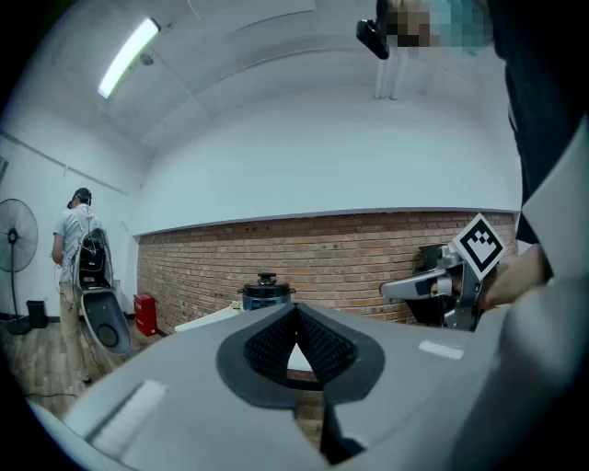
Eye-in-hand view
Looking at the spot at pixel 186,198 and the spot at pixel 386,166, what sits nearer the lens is the spot at pixel 386,166.
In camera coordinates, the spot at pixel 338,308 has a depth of 0.89 m.
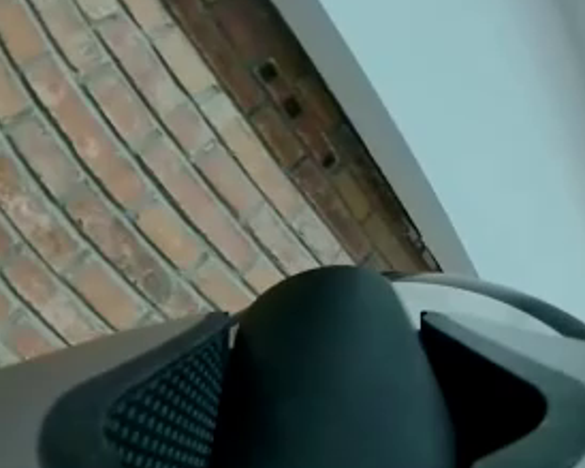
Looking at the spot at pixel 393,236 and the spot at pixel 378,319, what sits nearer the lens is the spot at pixel 378,319.
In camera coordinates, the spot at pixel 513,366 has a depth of 0.07 m.
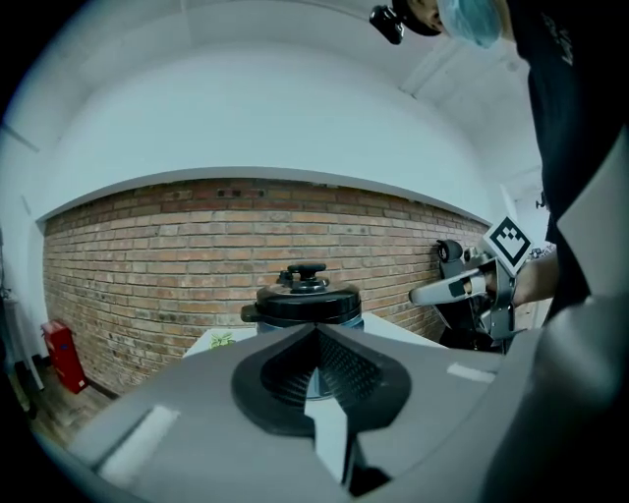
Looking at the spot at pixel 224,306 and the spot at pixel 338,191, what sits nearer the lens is the spot at pixel 224,306.
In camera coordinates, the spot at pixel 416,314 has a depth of 0.85 m.
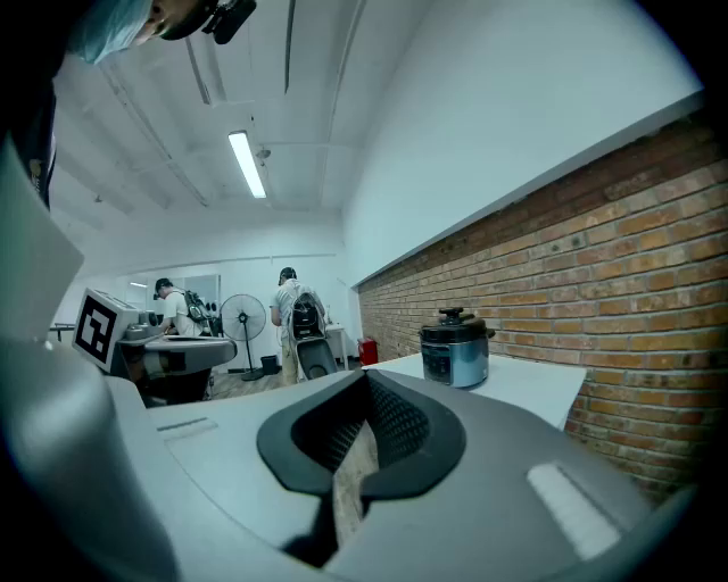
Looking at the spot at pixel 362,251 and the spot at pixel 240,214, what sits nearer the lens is the spot at pixel 362,251.
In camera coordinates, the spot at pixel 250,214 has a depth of 3.01 m.
